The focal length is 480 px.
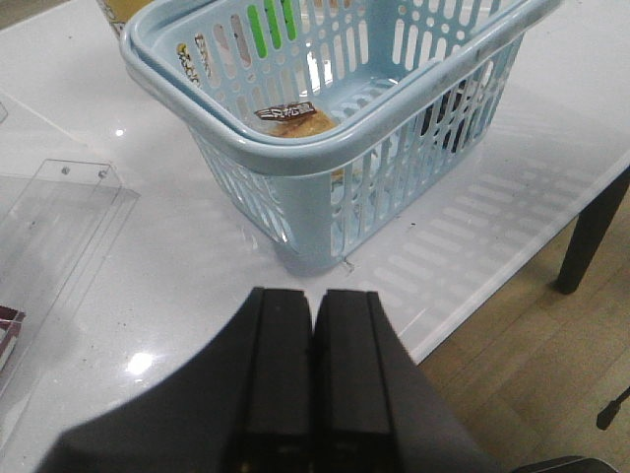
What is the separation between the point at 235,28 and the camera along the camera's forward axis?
43.4 cm

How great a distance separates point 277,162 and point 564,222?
30.7 centimetres

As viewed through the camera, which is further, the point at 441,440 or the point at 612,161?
the point at 612,161

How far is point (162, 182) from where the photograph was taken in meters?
0.526

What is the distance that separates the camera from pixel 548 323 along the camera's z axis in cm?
120.3

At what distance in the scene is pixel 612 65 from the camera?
0.572 metres

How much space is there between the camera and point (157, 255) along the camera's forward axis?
467mm

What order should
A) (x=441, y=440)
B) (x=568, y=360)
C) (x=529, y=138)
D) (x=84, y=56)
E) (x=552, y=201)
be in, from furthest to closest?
(x=568, y=360) → (x=84, y=56) → (x=529, y=138) → (x=552, y=201) → (x=441, y=440)

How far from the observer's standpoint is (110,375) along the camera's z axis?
396mm

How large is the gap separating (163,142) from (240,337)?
51.2 centimetres

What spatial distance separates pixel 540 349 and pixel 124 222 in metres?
1.043

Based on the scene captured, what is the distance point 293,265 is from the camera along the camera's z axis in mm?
443

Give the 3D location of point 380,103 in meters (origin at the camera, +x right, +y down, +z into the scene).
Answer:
(0.039, -0.067, 0.294)

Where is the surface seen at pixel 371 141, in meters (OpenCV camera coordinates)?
(0.034, -0.044, 0.291)

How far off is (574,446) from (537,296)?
358 mm

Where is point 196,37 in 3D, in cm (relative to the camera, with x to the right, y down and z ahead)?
(-10.1, -14.9, 41.1)

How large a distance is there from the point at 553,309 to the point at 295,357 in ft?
4.274

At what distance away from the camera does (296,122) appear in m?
0.476

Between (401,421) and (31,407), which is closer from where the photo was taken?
(401,421)

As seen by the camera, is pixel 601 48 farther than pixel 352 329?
Yes

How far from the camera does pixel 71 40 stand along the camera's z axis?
72.0 cm

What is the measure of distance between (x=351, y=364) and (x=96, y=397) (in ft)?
1.215

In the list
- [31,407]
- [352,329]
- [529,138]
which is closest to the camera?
[352,329]
